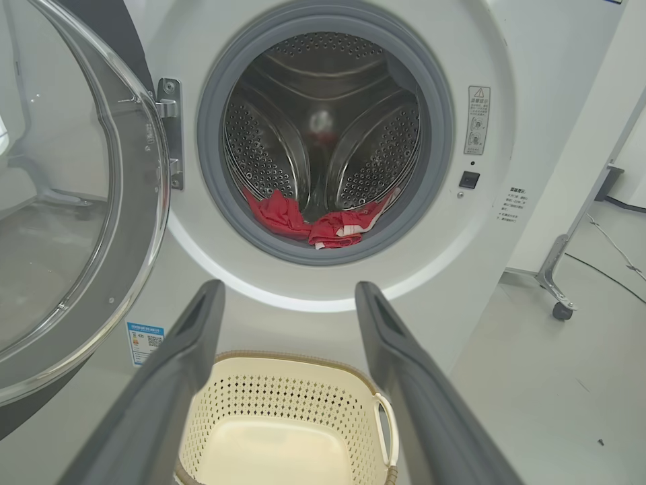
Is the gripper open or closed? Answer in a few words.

It is open.

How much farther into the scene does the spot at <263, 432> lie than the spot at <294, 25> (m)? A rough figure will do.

0.19

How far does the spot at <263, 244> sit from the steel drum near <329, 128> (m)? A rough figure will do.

0.33

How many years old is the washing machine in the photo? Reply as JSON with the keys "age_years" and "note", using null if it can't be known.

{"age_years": null, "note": "The photo can't show how old the washing machine is."}

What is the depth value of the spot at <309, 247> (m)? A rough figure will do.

0.50

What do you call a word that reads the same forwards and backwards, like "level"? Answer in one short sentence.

It is called a palindrome.

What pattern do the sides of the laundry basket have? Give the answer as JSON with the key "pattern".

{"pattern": "rows of small holes"}

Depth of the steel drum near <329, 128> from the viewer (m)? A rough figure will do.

0.69

